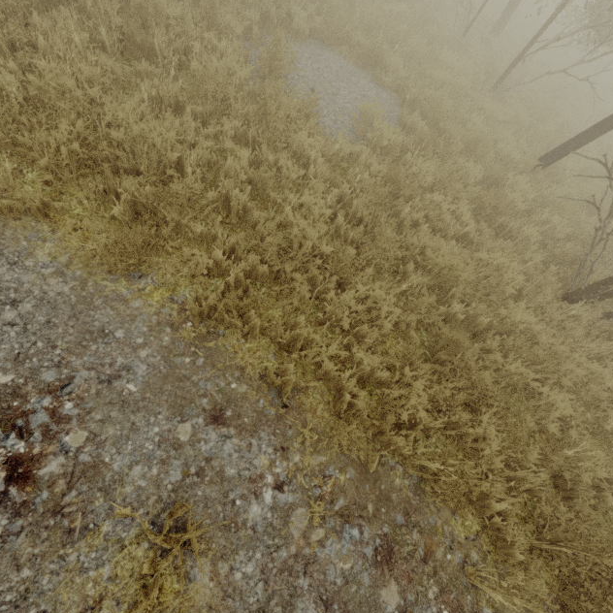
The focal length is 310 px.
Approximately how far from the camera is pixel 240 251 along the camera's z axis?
10.6ft

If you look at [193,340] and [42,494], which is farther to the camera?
[193,340]

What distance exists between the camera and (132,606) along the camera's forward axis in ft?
6.49

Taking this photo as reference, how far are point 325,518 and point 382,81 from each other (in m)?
8.41

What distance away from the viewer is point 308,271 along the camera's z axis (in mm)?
3475

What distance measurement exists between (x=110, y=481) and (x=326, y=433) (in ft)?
5.74

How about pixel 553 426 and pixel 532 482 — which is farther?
pixel 553 426

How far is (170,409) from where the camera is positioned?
8.42 feet

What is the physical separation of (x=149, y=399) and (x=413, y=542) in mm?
2626

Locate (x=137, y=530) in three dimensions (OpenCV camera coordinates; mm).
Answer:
(-1173, 1550, 2153)

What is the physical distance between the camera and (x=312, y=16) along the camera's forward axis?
7.17 m

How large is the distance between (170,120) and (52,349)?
2915 mm

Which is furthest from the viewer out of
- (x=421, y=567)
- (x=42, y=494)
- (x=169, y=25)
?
(x=169, y=25)

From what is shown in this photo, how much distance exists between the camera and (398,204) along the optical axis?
15.1ft

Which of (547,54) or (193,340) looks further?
(547,54)

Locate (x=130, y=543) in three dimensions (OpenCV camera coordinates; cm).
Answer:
(-120, 161, 211)

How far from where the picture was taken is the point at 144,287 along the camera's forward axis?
297 cm

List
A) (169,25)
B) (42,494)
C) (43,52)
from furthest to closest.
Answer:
(169,25), (43,52), (42,494)

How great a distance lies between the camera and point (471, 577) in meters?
2.73

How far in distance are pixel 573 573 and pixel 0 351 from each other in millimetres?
5370

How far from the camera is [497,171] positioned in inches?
244

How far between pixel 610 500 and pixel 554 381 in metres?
1.33

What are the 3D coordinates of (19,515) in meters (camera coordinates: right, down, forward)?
(-1.83, 1.34, 1.99)
